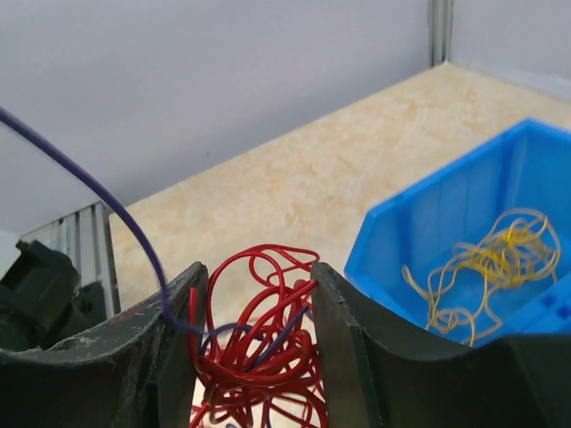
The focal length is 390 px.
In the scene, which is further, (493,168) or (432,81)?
(432,81)

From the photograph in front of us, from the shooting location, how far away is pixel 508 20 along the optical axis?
0.650 m

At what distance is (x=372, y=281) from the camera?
364 millimetres

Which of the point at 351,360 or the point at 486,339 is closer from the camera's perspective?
the point at 351,360

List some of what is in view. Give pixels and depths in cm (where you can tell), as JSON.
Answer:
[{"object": "purple strand", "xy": [78, 172]}, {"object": "blue bin", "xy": [393, 242], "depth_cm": 37.3}, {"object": "yellow strand", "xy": [508, 251]}]

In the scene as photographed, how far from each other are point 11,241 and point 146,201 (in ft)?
0.990

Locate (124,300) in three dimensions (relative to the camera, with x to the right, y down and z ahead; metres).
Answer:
(-0.210, 0.112, 0.493)

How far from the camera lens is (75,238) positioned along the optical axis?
0.615 metres

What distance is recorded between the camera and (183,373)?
0.103 metres

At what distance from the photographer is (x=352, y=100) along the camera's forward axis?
788 millimetres

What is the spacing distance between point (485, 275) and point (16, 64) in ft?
2.134

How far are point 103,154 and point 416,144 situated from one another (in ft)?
1.674

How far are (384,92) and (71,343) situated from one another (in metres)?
0.749

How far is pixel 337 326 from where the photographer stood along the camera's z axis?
0.100 meters

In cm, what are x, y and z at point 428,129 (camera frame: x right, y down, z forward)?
(22.5, -13.3, 61.5)

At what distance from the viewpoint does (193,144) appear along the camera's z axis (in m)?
0.697

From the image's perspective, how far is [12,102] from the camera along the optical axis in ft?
1.792

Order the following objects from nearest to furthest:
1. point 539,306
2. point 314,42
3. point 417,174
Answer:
point 539,306
point 417,174
point 314,42
